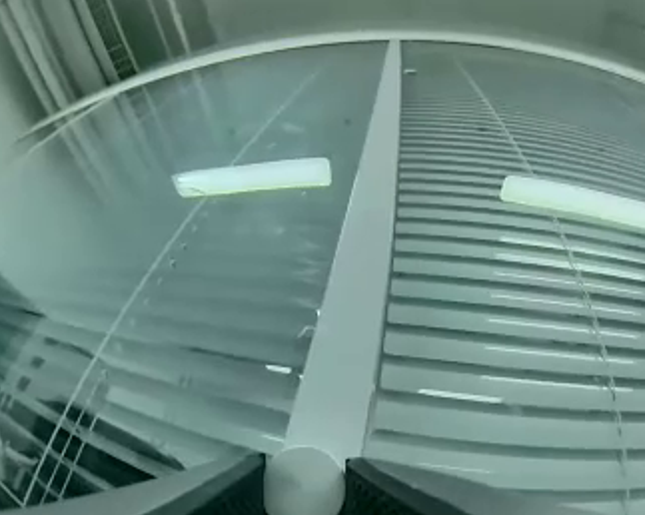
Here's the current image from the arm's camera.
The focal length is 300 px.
the point at (184, 436) depth value = 5.6 inches
the point at (258, 60)/the point at (44, 310) closer to camera = the point at (44, 310)
the point at (418, 316) depth estimate = 7.1 inches
sensor-to-point at (418, 434) distance = 5.1 inches
point-to-point distance the point at (146, 306)–the point at (258, 60) = 40.1 inches
range the point at (418, 316) to the point at (184, 436) = 6.2 inches
